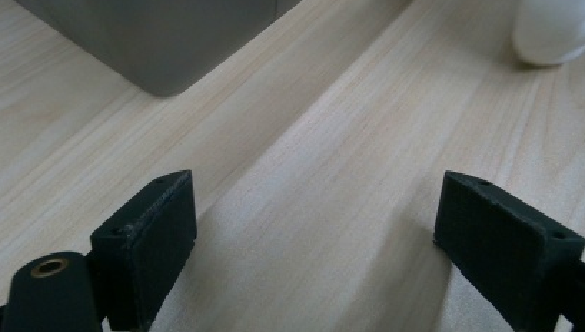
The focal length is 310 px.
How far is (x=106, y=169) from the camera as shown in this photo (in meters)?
0.114

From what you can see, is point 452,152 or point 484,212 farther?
point 452,152

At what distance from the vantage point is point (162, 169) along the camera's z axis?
11.5cm

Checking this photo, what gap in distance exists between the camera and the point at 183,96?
131mm

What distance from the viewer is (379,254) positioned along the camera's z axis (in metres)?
0.102

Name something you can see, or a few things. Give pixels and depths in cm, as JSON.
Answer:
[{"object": "white cloth", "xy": [554, 27], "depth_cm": 13.0}]

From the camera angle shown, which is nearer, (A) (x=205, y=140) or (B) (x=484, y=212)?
(B) (x=484, y=212)

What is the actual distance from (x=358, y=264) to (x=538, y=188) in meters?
0.074

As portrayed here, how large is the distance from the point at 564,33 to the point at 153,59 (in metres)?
0.165

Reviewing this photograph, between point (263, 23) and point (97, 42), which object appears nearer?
point (97, 42)

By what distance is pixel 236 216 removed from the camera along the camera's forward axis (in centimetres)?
10.7

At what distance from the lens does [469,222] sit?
3.01 inches

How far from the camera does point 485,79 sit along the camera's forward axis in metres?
0.139

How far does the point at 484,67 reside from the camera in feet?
0.469

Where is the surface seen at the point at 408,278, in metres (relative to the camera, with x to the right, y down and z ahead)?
(0.037, 0.036, 0.098)

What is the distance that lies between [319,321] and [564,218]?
93 millimetres

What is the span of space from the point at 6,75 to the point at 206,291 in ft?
0.438

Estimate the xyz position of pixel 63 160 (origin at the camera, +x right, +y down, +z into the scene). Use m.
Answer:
(-0.087, -0.002, 0.116)
